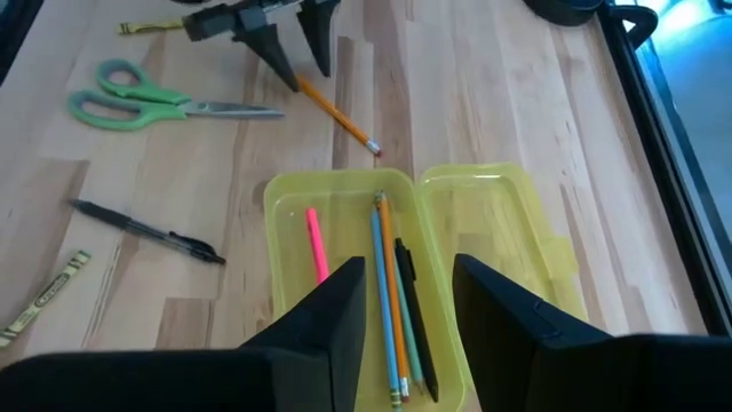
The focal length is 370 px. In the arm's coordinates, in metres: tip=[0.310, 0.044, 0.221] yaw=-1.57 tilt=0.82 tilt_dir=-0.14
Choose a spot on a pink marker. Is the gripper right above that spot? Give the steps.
Pink marker: pixel (311, 216)
Spot straight below the gripper: (343, 344)
Error right in the picture ≈ -0.035 m
Error up in the picture ≈ 0.109 m
Picture right, in the arm's axes = (cos(yaw), sin(yaw)) = (cos(-1.57), sin(-1.57)) = (0.001, -1.000)
Picture up, in the arm's axes = (-sin(yaw), cos(yaw)) = (1.000, 0.001)
Move = error right · picture right + error up · picture up = -0.035 · (0.001, -1.000) + 0.109 · (1.000, 0.001) = (0.109, 0.035) m
Target = tip + move = (0.310, 0.044) + (0.109, 0.035) = (0.419, 0.079) m
Length of the move = √(0.109² + 0.035²) = 0.114 m
Lined up (within 0.02 m)? 0.114 ≥ 0.02, so no
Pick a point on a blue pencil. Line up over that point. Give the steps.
Blue pencil: pixel (395, 394)
Spot straight below the gripper: (343, 344)
Error right in the picture ≈ 0.042 m
Error up in the picture ≈ -0.038 m
Picture right, in the arm's axes = (cos(yaw), sin(yaw)) = (cos(-1.57), sin(-1.57)) = (0.001, -1.000)
Picture up, in the arm's axes = (-sin(yaw), cos(yaw)) = (1.000, 0.001)
Move = error right · picture right + error up · picture up = 0.042 · (0.001, -1.000) + (-0.038) · (1.000, 0.001) = (-0.038, -0.042) m
Target = tip + move = (0.310, 0.044) + (-0.038, -0.042) = (0.272, 0.002) m
Length of the move = √((-0.038)² + (-0.042)²) = 0.057 m
Lined up before moving (within 0.02 m)? 0.057 ≥ 0.02, so no
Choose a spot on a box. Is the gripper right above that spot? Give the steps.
Box: pixel (469, 212)
Spot straight below the gripper: (343, 344)
Error right in the picture ≈ 0.128 m
Error up in the picture ≈ 0.133 m
Picture right, in the arm's axes = (cos(yaw), sin(yaw)) = (cos(-1.57), sin(-1.57)) = (0.001, -1.000)
Picture up, in the arm's axes = (-sin(yaw), cos(yaw)) = (1.000, 0.001)
Move = error right · picture right + error up · picture up = 0.128 · (0.001, -1.000) + 0.133 · (1.000, 0.001) = (0.133, -0.128) m
Target = tip + move = (0.310, 0.044) + (0.133, -0.128) = (0.443, -0.084) m
Length of the move = √(0.133² + (-0.128)²) = 0.185 m
Lined up (within 0.02 m)? 0.185 ≥ 0.02, so no
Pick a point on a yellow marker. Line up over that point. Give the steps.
Yellow marker: pixel (8, 333)
Spot straight below the gripper: (343, 344)
Error right in the picture ≈ -0.248 m
Error up in the picture ≈ 0.001 m
Picture right, in the arm's axes = (cos(yaw), sin(yaw)) = (cos(-1.57), sin(-1.57)) = (0.001, -1.000)
Picture up, in the arm's axes = (-sin(yaw), cos(yaw)) = (1.000, 0.001)
Move = error right · picture right + error up · picture up = -0.248 · (0.001, -1.000) + 0.001 · (1.000, 0.001) = (0.001, 0.248) m
Target = tip + move = (0.310, 0.044) + (0.001, 0.248) = (0.311, 0.292) m
Length of the move = √(0.001² + 0.248²) = 0.248 m
Lined up before moving (within 0.02 m)? 0.248 ≥ 0.02, so no
